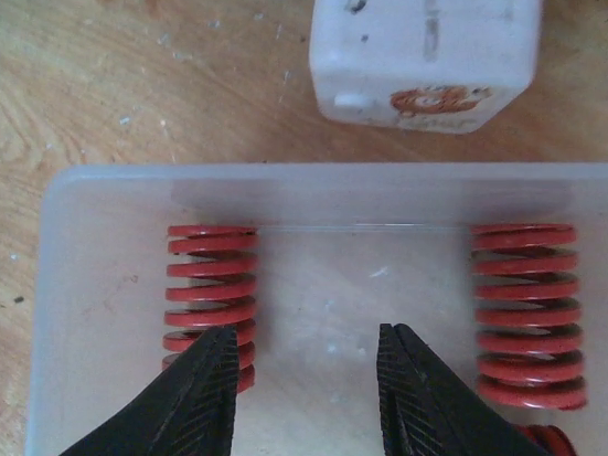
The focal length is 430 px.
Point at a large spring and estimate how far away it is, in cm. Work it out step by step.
Position in the image: (531, 364)
Edge pixels: (526, 224), (532, 407)
Size in pixels = sqrt((532 - 526)**2 + (407 - 224)**2) = 183 px
Real size ~ 5.0 cm
Distance = focal length * real size / size in pixels = 430 * 5.0 / 183 = 11.7 cm
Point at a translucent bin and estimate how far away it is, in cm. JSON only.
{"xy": [364, 248], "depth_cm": 15.5}
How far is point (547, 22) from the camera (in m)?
0.157
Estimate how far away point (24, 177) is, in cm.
17.2
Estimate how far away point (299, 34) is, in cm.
16.6
